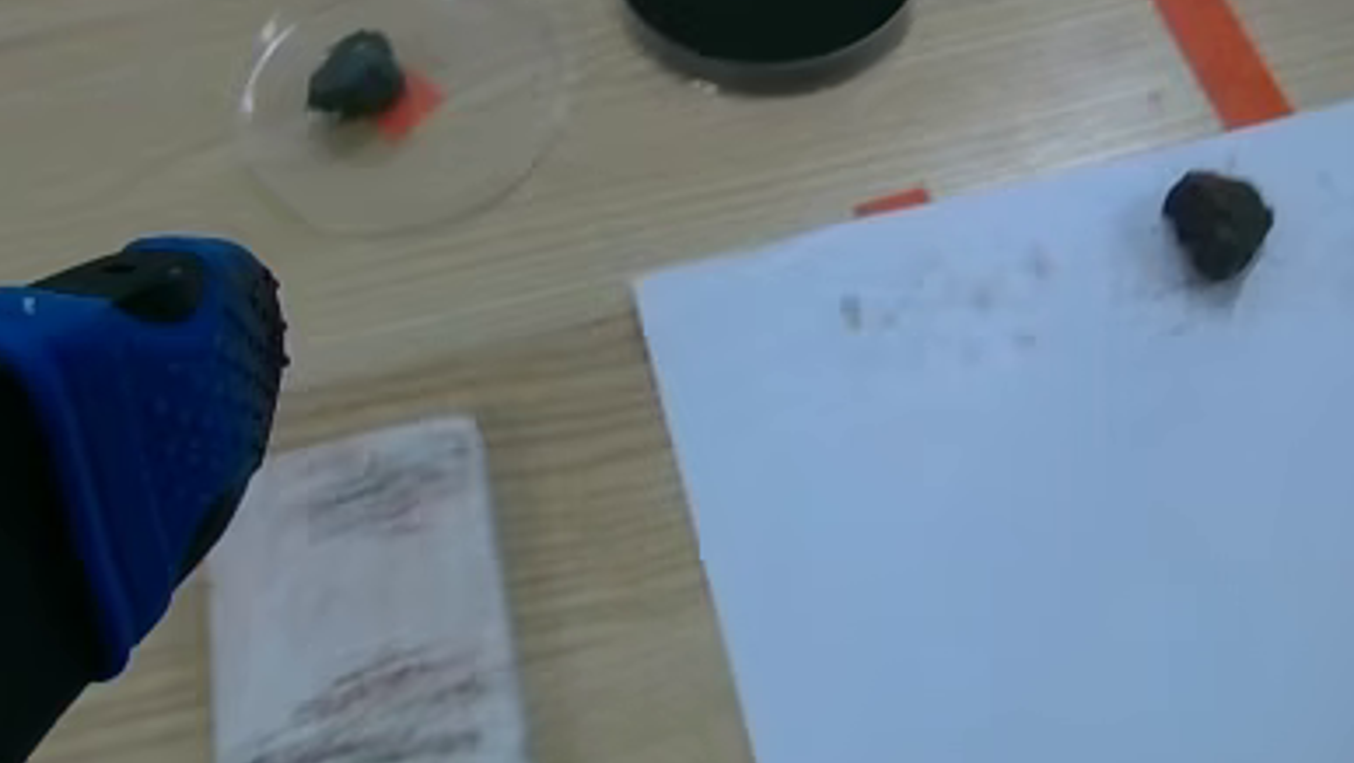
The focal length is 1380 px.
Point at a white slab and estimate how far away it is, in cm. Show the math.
Position in the image: (369, 666)
Endpoints: (210, 701), (514, 652)
Size in pixels = sqrt((514 - 210)**2 + (701 - 652)**2) = 308 px
Physical size ~ 6.2 cm
Depth = focal length * physical size / size in pixels = 1380 * 6.2 / 308 = 27.8 cm
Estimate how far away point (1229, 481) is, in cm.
31.0
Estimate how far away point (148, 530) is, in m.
0.096
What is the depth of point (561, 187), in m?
0.361
